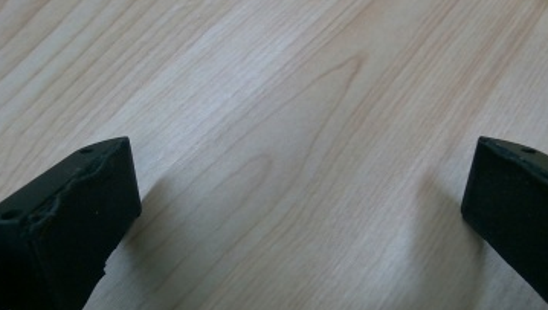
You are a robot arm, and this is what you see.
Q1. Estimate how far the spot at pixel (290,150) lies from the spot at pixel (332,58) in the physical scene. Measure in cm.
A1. Approximately 4 cm

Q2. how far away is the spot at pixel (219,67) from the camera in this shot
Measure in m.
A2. Approximately 0.11 m

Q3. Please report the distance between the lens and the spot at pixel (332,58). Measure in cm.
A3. Approximately 12 cm

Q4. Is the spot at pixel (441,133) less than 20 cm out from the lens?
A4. Yes

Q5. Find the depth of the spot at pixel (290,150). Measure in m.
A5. Approximately 0.10 m

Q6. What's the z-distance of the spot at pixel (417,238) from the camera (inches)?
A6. Approximately 4 in

